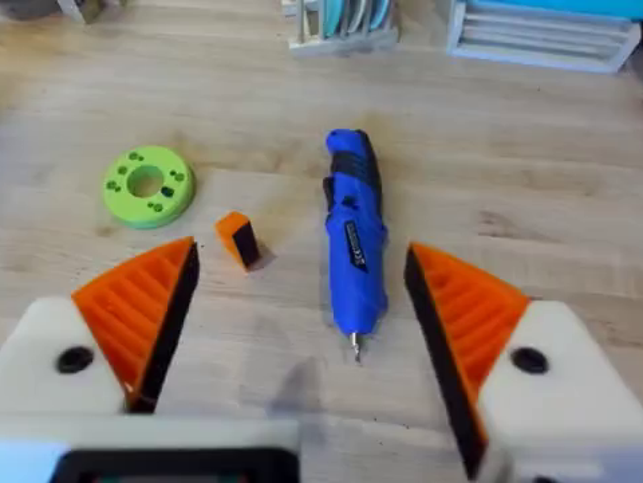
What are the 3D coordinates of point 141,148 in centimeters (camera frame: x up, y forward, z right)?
(9.7, 49.8, -18.8)

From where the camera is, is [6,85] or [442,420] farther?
[6,85]

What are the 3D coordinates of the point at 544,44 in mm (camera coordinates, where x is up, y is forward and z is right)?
(217, 553, 245)

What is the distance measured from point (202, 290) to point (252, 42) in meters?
0.32

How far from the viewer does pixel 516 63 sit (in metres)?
0.57

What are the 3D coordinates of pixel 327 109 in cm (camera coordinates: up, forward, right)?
(14.7, 54.3, 0.6)

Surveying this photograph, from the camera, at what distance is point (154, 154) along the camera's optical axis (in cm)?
49.5

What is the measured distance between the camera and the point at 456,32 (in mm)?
545

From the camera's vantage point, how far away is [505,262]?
473mm

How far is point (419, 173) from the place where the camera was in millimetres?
511

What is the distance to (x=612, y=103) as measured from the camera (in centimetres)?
54.7

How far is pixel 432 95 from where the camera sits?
0.55 meters

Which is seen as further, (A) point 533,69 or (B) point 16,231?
(A) point 533,69

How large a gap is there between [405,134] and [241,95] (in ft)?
0.62

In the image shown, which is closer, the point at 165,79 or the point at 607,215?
the point at 607,215

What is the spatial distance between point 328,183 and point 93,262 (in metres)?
0.24

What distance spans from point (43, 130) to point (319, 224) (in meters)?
0.33

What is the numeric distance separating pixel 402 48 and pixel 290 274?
1.008ft

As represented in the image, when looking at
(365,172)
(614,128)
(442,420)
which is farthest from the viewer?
(614,128)

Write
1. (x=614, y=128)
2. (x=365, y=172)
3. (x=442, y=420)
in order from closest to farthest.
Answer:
(x=442, y=420)
(x=365, y=172)
(x=614, y=128)

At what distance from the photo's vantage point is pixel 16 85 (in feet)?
1.83

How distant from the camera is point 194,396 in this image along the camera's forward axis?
1.380 feet

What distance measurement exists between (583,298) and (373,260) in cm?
19.7
